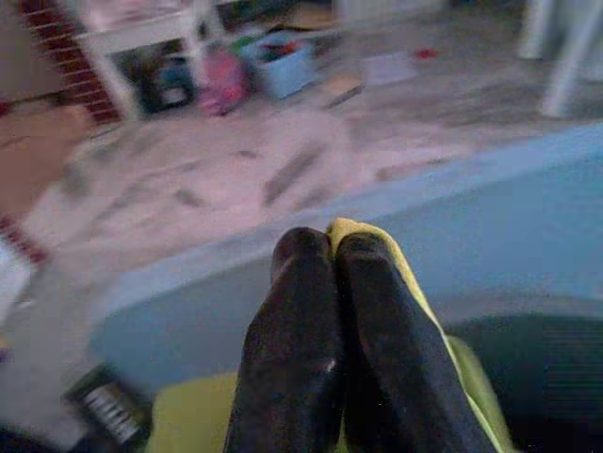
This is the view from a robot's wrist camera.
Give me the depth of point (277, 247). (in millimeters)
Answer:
Approximately 85 mm
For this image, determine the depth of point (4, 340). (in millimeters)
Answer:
Approximately 1024 mm
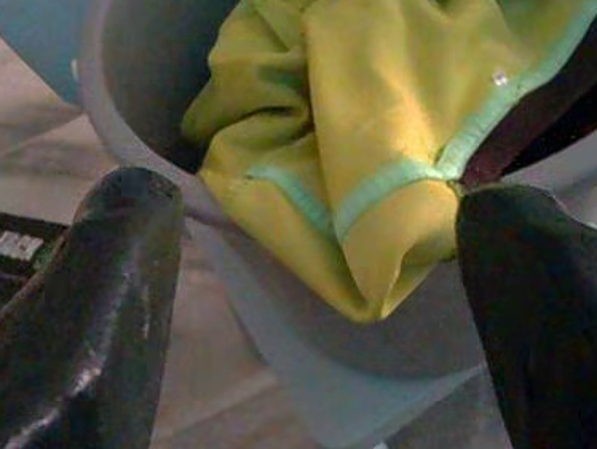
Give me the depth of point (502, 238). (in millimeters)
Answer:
Approximately 87 mm
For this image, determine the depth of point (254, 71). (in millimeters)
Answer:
Approximately 322 mm
